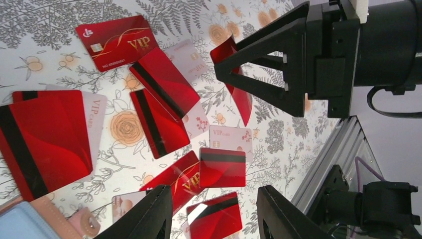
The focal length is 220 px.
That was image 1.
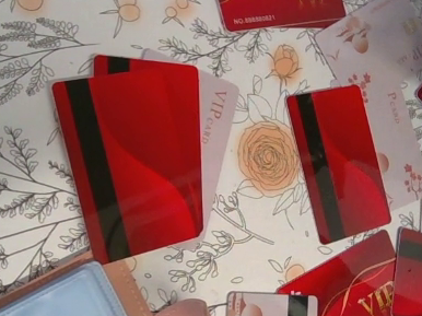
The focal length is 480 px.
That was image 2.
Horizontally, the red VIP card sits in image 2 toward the right.
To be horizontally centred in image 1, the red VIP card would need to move right.
